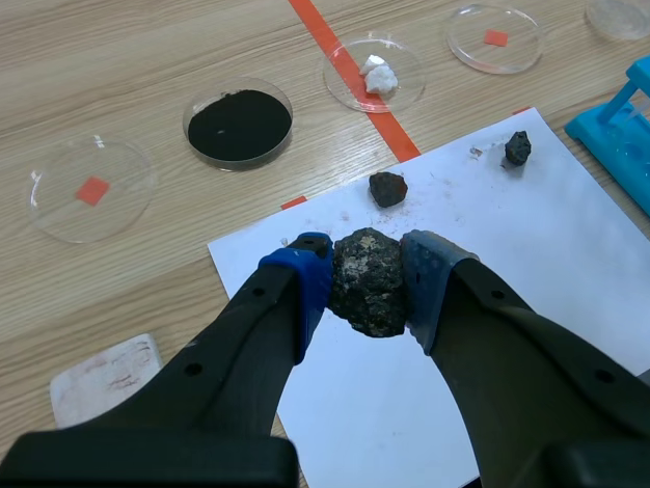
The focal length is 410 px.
Of point 280,62 and point 193,273, nearest the camera position is point 193,273.
Of point 629,179 and point 521,323, nearest the camera position is point 521,323.
Of point 448,358 and point 377,141, nearest the camera position is point 448,358.
The estimated depth of point 56,264 from the camera is 276 mm.
The vector from point 521,323 to point 448,358 has a length of 32 mm.
